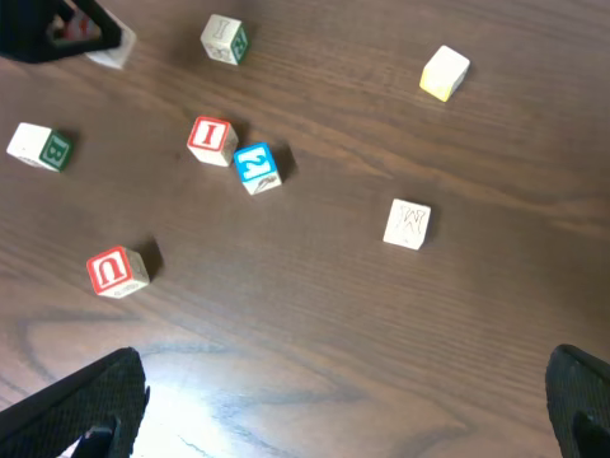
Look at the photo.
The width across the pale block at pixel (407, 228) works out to 3 cm.
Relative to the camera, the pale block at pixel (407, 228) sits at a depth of 32 cm.
